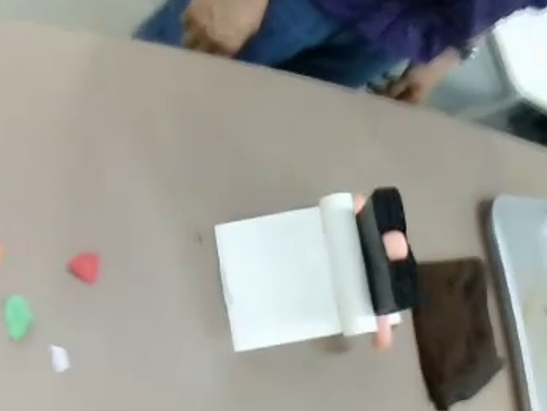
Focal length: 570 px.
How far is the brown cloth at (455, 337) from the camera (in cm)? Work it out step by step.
Physical size: about 16.3 cm
Opposite edges: (442, 262), (466, 399)
Apparent size = sqrt((466 - 442)^2 + (399 - 262)^2) = 139 px
Distance = focal length * physical size / apparent size = 570 * 16.3 / 139 = 66.8 cm
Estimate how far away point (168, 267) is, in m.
0.422
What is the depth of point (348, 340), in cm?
53.2
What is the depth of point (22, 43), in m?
0.375
